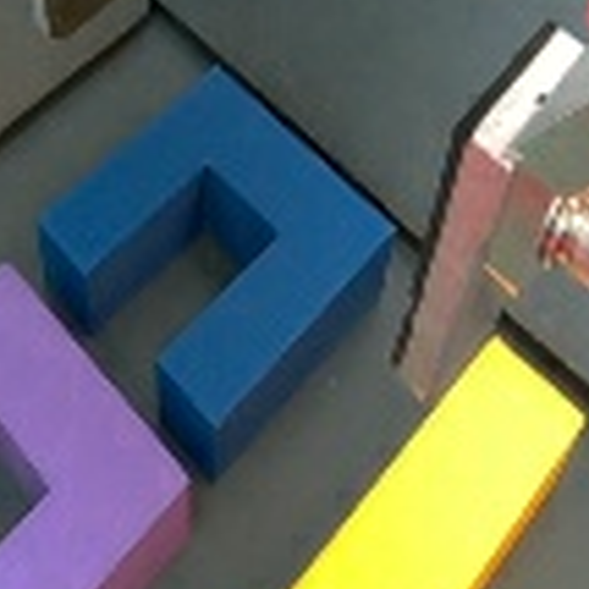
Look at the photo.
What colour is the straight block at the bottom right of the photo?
The straight block at the bottom right is yellow.
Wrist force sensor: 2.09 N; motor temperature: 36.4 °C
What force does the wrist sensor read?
2.09 N
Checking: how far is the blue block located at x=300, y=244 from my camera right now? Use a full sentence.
The blue block located at x=300, y=244 has a depth from the camera of 33.3 cm.
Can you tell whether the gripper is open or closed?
No, not clearly from this view.
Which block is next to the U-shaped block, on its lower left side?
A purple block is next to the U-shaped block on its lower left.
